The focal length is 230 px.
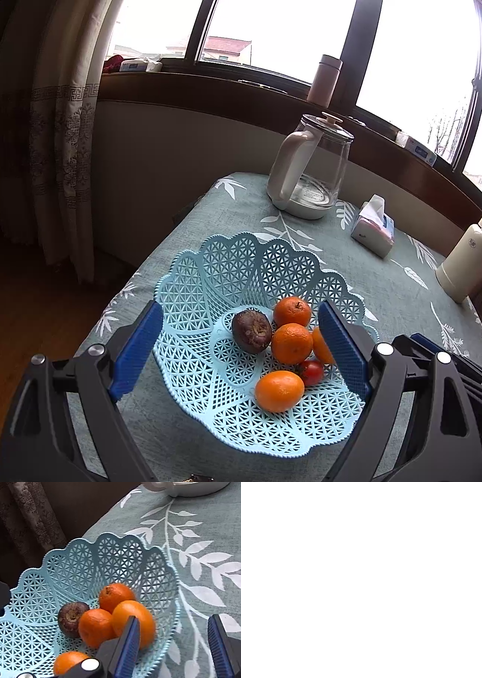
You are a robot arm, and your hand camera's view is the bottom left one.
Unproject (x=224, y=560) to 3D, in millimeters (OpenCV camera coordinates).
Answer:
(119, -22, 238)

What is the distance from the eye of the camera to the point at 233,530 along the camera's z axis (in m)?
0.260

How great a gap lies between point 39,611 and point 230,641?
0.803ft

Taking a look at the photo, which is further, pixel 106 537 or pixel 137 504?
pixel 137 504

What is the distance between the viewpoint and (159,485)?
1.211ft

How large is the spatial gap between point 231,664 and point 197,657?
0.116 m

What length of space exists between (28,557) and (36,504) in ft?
1.105

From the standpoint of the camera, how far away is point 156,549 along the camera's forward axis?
0.222m

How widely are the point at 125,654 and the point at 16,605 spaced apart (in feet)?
0.722

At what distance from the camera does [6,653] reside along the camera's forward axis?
0.730 ft

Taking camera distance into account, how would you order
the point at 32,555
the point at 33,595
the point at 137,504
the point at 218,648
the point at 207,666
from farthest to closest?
1. the point at 32,555
2. the point at 137,504
3. the point at 33,595
4. the point at 207,666
5. the point at 218,648

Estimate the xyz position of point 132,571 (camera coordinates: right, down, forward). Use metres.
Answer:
(0.014, -0.009, 0.260)

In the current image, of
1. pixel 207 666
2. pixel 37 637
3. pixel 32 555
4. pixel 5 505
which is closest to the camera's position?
pixel 207 666

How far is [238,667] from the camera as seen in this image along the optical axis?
0.070 meters

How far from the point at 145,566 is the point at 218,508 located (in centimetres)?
16.9

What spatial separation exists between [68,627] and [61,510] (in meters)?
0.902

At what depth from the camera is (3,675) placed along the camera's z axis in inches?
7.56

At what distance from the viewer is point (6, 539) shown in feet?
3.985

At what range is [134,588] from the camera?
0.256 m

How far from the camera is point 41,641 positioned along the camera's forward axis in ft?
0.843

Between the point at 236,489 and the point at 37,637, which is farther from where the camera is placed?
the point at 236,489

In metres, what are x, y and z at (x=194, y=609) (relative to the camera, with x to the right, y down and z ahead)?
(0.073, 0.031, 0.216)

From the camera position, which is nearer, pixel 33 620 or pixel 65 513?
pixel 33 620
